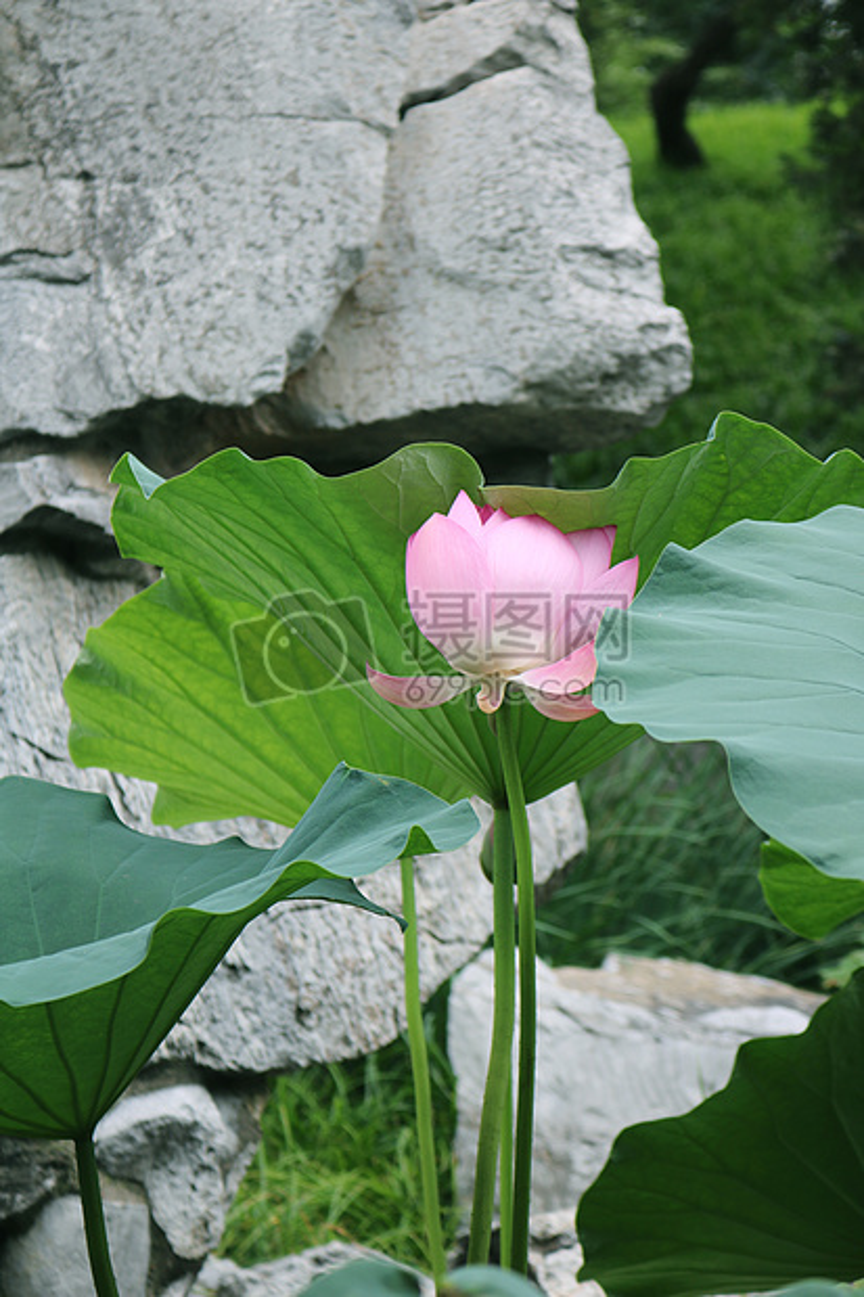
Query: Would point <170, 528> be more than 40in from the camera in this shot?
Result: Yep.
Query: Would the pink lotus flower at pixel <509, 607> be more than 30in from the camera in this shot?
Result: Yep.
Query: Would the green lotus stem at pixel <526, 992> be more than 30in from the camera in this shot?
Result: Yep.
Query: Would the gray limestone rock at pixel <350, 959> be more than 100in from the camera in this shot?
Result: Nope.
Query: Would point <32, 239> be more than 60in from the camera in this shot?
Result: Yep.
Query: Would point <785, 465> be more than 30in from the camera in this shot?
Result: Yep.
